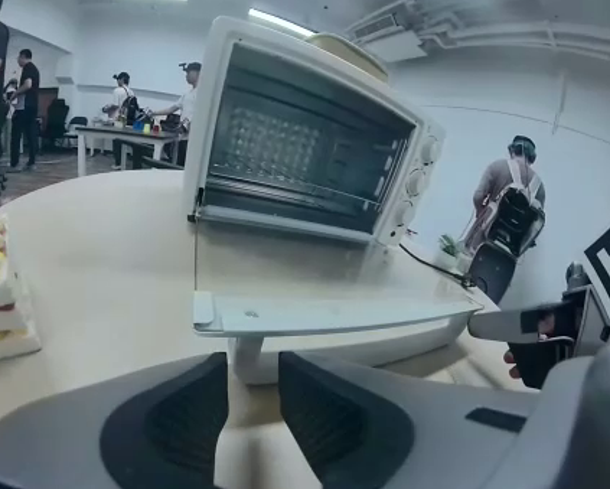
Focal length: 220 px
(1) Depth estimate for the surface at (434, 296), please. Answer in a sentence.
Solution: The surface at (434, 296) appears at a camera distance of 14.1 in.
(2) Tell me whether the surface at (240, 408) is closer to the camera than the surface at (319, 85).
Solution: yes
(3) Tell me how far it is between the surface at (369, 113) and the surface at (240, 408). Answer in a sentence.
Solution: The distance of the surface at (369, 113) from the surface at (240, 408) is about 17.1 in.
